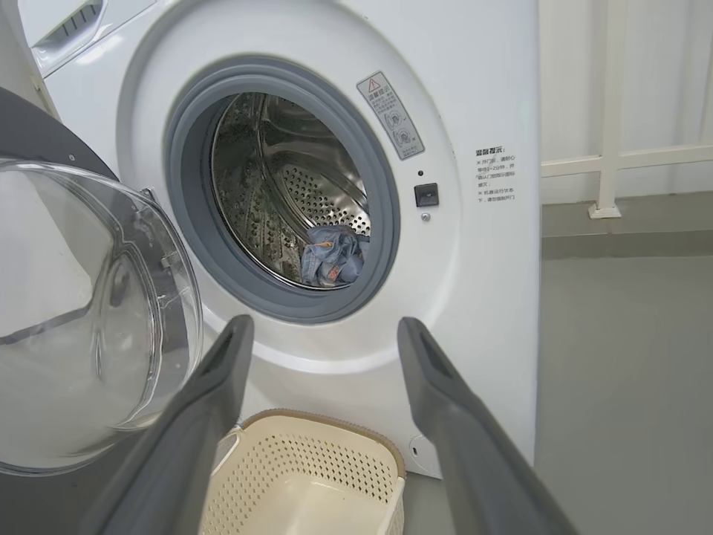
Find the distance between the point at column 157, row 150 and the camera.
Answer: It's roughly 44.2 cm from the lens.
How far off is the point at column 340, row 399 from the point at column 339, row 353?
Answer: The distance is about 7.2 cm.
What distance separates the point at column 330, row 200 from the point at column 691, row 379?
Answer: It comes to 68.7 cm.
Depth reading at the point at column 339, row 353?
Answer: Estimated at 50.7 cm.
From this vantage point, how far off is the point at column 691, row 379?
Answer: The point at column 691, row 379 sits about 63.3 cm away.
